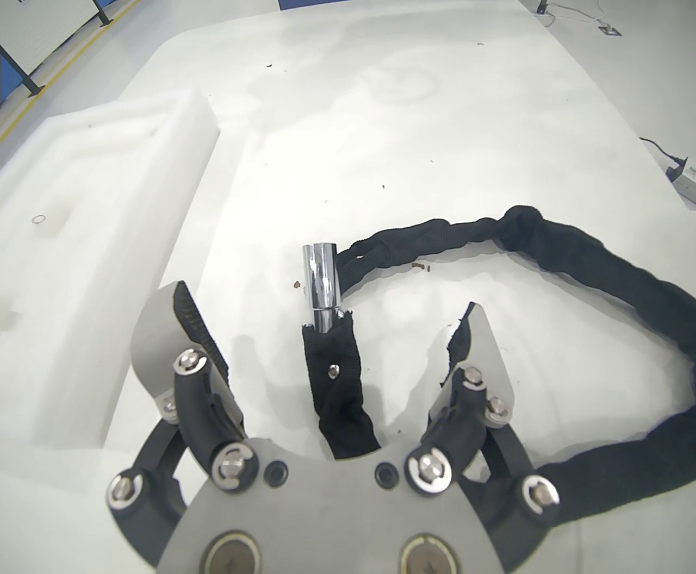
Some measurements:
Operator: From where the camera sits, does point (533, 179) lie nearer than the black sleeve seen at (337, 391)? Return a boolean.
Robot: False
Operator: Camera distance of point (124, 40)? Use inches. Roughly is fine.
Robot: Around 86 inches.
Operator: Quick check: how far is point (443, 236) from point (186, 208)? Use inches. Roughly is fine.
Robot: Around 8 inches.
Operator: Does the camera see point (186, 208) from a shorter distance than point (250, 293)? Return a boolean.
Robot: False
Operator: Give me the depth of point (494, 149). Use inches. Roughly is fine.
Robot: Around 8 inches.
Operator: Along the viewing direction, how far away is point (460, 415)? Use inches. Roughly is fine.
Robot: Around 3 inches.
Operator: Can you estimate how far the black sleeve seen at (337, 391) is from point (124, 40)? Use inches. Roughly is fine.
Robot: Around 148 inches.
